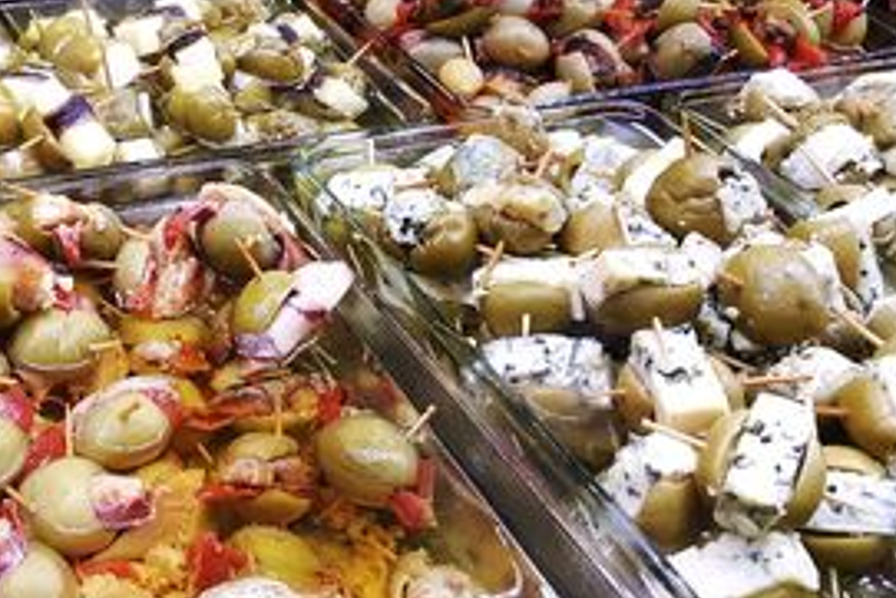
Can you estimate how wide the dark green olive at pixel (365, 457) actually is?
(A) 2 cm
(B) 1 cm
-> (A) 2 cm
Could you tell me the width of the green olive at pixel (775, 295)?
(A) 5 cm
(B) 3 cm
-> (B) 3 cm
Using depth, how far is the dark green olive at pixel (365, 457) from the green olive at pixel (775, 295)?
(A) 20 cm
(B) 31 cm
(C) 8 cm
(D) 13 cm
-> (D) 13 cm
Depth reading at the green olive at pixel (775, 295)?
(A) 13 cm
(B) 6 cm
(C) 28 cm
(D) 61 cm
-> (D) 61 cm
